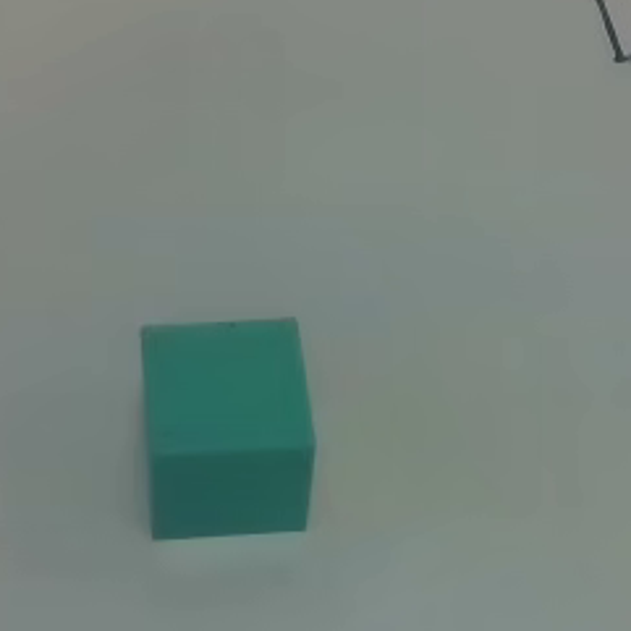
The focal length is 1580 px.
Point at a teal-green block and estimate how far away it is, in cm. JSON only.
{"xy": [226, 430], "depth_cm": 38.0}
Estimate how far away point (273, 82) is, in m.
0.504
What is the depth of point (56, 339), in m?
0.436
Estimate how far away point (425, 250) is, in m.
0.468
